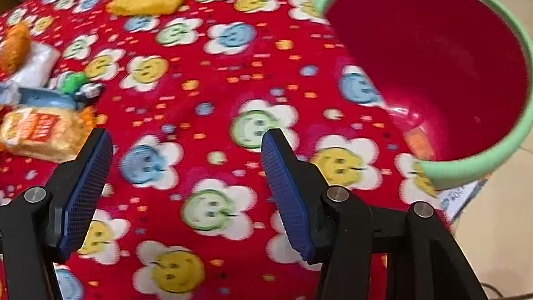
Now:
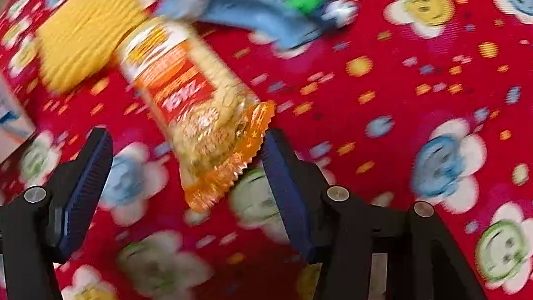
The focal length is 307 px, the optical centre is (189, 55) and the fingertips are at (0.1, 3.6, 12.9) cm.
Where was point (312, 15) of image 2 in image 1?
[73, 95]
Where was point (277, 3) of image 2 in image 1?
[58, 92]
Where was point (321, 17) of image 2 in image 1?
[76, 95]
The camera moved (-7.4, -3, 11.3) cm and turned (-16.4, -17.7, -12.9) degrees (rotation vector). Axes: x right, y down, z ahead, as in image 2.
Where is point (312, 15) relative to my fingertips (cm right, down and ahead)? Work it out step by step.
Match in image 1: (73, 95)
Lens distortion: too large to triangulate
Depth by eye ~ 13.5 cm
Right of the camera ~ 5.7 cm
Down from the camera ~ -1.9 cm
Offset = (right, down, depth) - fingertips = (5.7, -1.9, 13.5) - (0.1, 3.6, 12.9) = (5.6, -5.5, 0.6) cm
Between the fingers? no
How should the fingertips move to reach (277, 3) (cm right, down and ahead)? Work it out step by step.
Match in image 1: (58, 92)
Lens distortion: too large to triangulate
Depth by eye ~ 14.1 cm
Right of the camera ~ 4.2 cm
Down from the camera ~ -2.5 cm
Offset = (right, down, depth) - fingertips = (4.2, -2.5, 14.1) - (0.1, 3.6, 12.9) = (4.1, -6.1, 1.2) cm
Between the fingers? no
